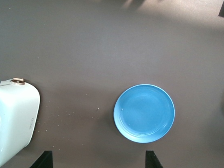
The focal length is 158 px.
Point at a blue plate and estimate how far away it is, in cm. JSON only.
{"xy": [144, 113], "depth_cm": 53.3}
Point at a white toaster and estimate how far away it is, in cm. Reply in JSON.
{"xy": [4, 125], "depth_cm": 37.8}
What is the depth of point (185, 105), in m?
0.535
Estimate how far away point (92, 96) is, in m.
0.530
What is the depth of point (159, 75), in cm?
52.0
